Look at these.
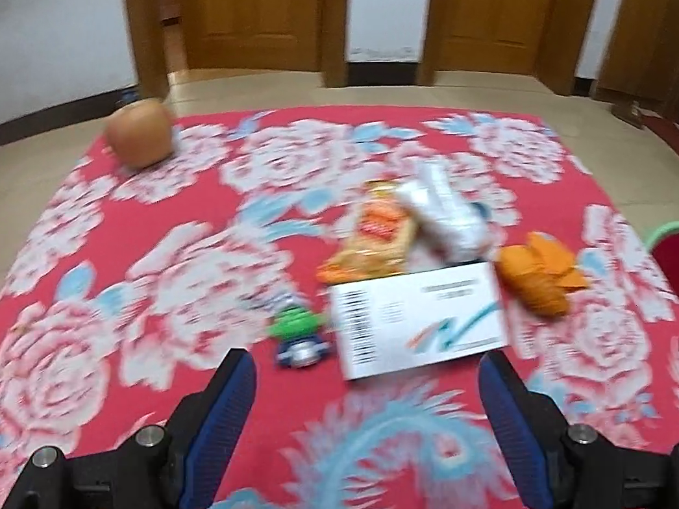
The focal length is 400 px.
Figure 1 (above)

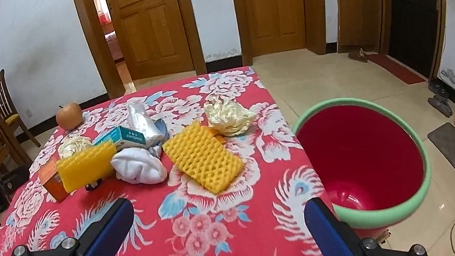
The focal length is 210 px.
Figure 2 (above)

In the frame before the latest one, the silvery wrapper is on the right.
